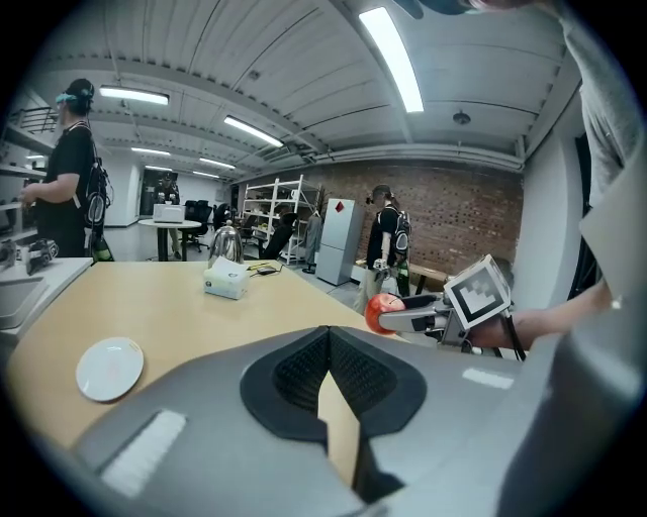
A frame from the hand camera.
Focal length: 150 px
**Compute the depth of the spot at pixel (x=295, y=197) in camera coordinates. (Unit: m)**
3.125 m or so.

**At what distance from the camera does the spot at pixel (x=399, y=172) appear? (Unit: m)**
2.365 m, roughly.

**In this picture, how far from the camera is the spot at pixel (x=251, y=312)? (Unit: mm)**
The camera is 408 mm from the spot at pixel (x=251, y=312).

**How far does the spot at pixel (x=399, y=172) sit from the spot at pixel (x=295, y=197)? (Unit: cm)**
approx 211.5 cm

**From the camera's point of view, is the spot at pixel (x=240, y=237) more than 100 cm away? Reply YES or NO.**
NO

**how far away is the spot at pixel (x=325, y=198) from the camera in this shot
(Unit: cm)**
Somewhere near 334.6 cm.

